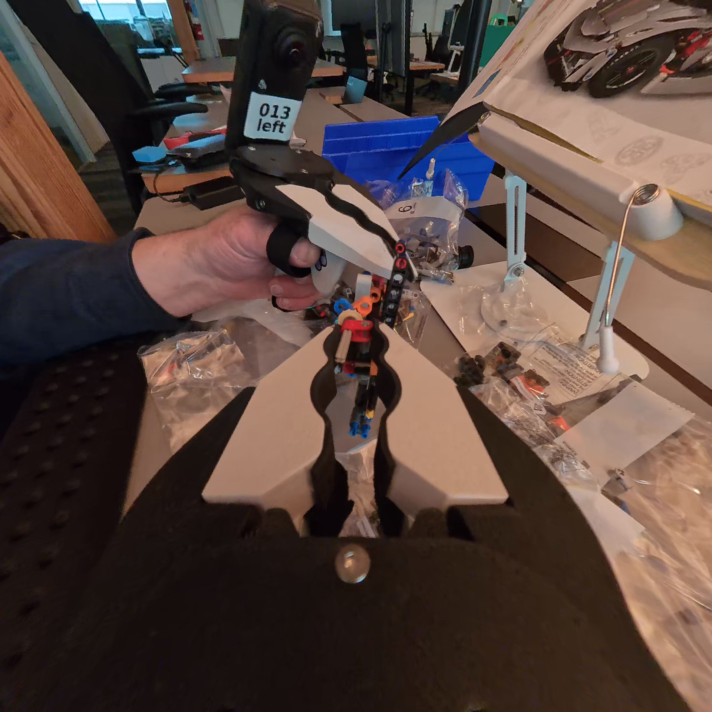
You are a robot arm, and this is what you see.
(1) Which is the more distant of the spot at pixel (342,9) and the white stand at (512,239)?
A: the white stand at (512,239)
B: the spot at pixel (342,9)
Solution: B
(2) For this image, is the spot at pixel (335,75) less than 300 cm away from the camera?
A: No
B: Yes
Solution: B
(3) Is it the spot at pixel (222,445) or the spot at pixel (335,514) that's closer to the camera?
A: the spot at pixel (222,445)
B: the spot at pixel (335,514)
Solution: A
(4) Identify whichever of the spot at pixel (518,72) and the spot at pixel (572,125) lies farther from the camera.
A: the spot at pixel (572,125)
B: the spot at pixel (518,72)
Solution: B
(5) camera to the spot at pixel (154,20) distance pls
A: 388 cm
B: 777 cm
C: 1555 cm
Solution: A
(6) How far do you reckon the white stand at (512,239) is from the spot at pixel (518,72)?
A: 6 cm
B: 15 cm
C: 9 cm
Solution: B
